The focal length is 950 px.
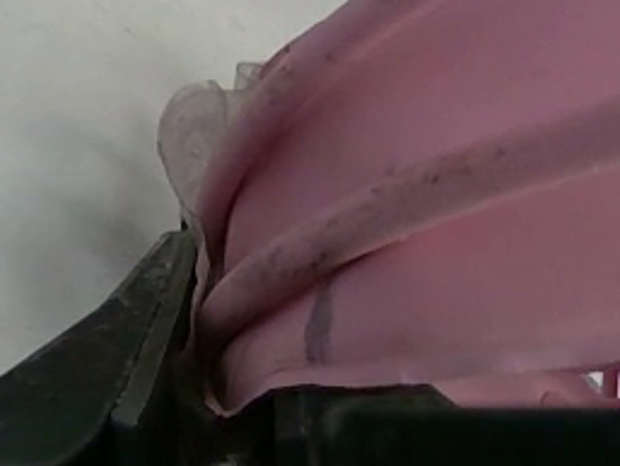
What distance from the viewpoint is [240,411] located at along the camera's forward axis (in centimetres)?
10.6

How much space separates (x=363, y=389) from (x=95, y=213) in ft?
1.221

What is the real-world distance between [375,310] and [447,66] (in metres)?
0.026

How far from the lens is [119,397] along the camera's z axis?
0.085 m

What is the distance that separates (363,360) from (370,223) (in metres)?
0.013

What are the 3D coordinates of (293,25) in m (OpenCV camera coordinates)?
(-0.009, -0.106, 0.478)

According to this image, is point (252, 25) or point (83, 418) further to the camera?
point (252, 25)

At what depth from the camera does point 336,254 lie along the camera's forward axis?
9.7 centimetres

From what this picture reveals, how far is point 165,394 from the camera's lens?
10.2cm

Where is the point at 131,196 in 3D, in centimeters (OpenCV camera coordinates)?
(-8.6, -1.8, 45.3)

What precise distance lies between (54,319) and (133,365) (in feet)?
1.223

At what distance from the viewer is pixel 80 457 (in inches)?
2.54

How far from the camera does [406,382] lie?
0.291ft

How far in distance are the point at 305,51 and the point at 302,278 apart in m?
0.025

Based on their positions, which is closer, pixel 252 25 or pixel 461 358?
pixel 461 358

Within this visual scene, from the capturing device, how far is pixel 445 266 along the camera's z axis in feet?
0.298

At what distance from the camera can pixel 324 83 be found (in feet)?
0.339

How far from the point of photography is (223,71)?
0.461m

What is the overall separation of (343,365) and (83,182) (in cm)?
36.0

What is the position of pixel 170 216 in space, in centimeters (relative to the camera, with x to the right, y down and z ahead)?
(-7.0, -0.9, 47.1)
